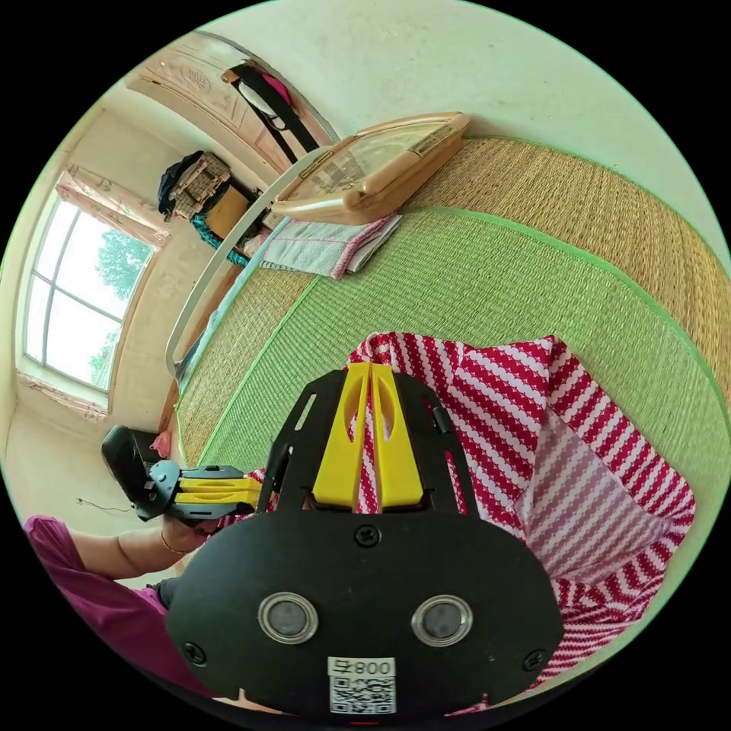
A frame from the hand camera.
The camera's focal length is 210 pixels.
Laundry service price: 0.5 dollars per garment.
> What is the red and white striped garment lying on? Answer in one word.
Mat
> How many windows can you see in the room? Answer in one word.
One
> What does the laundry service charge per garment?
0.5 dollars
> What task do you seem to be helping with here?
Folding a striped garment
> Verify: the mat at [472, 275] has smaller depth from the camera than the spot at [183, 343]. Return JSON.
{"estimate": true}
